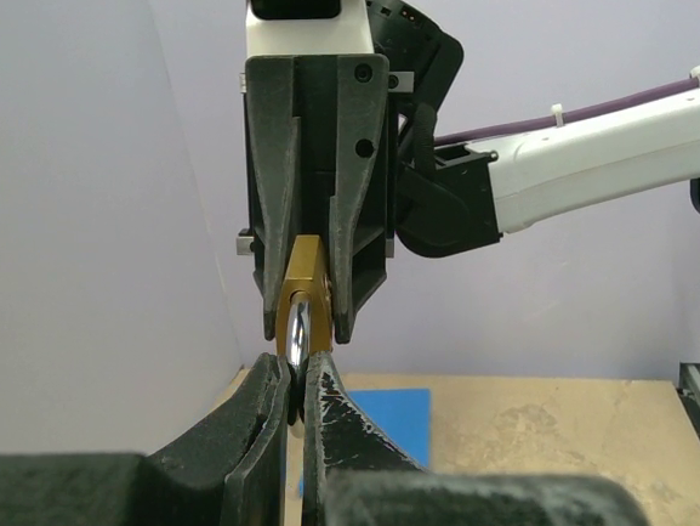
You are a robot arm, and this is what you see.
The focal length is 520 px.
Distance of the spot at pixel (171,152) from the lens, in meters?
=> That's 0.817 m.
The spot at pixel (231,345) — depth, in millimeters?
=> Somewhere near 962 mm.
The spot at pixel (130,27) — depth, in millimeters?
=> Close to 733 mm.
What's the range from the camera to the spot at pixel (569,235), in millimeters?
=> Roughly 752 mm from the viewpoint.
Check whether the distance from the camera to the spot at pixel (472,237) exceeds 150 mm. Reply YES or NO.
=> YES.
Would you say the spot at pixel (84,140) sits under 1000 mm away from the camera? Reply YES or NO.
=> YES.
